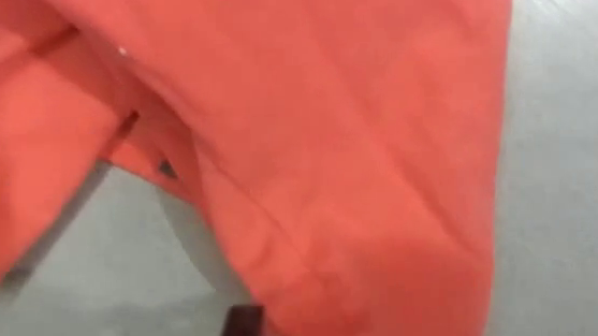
Which one is more in the foreground, the point at 502,278 or the shirt near 320,58?
A: the point at 502,278
B: the shirt near 320,58

B

Which one is more in the foreground, the point at 278,278 or the point at 567,18?
A: the point at 567,18
B: the point at 278,278

B

how far away is the point at 251,278 from the shirt near 320,58
A: 3.8 centimeters
B: 2.0 centimeters
C: 7.3 centimeters

C

depth of the point at 377,30
A: 24.6 centimeters
B: 50.8 centimeters

A

Depth estimate for the point at 251,278, please.
A: 25.1 centimeters
B: 6.2 centimeters
C: 12.4 centimeters

A

Depth of the point at 402,318 from the viewer?
A: 26.2 centimeters
B: 37.2 centimeters

A

Distance of the point at 465,114 from the lens?
A: 16.2 centimeters
B: 25.5 centimeters

B

How far is the point at 278,278 to the point at 502,278?
A: 7.0 centimeters
B: 10.7 centimeters
C: 3.0 centimeters
D: 4.6 centimeters

B

